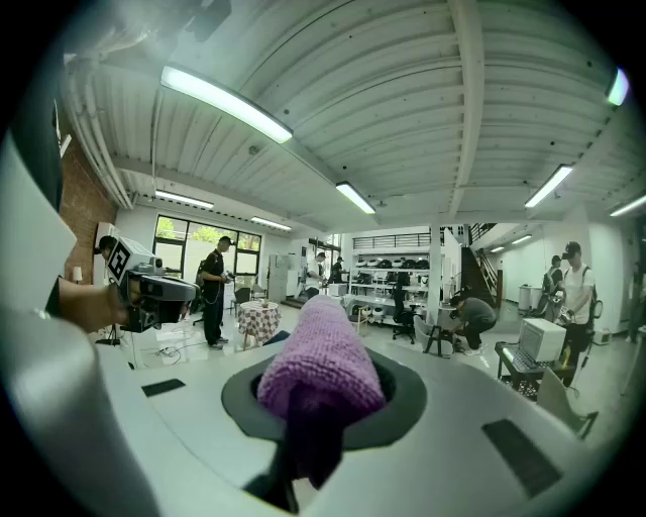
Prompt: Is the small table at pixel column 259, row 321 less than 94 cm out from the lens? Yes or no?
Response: no

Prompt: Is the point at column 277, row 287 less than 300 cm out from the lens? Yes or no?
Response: no

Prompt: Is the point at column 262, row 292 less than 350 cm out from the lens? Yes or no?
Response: no

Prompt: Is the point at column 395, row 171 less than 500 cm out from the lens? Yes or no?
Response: yes

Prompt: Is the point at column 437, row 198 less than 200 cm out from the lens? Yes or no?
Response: no

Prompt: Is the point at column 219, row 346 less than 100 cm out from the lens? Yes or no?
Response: no

